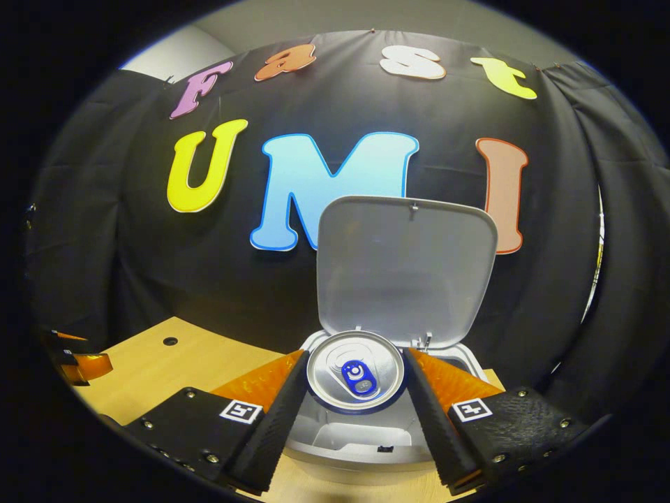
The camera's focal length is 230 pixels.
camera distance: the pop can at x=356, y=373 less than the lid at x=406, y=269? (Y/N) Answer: Y
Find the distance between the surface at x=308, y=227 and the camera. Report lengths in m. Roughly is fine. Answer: 0.45 m
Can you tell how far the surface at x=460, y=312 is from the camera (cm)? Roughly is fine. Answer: 21 cm
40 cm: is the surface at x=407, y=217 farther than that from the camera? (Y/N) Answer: N
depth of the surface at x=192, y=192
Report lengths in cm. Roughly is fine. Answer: 50 cm
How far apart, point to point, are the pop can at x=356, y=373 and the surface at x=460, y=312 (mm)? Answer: 163 mm
